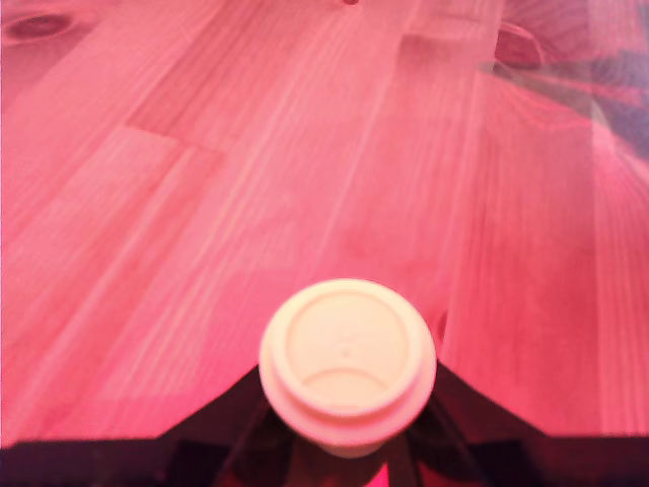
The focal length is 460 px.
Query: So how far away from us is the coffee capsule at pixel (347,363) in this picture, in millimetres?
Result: 87 mm.
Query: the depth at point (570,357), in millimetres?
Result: 141 mm.
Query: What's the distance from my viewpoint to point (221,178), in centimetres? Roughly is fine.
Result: 17 cm.
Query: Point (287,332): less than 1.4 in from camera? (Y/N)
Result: N.
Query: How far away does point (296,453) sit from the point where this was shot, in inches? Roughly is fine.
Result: 5 in.
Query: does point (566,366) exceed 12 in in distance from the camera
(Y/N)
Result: N.
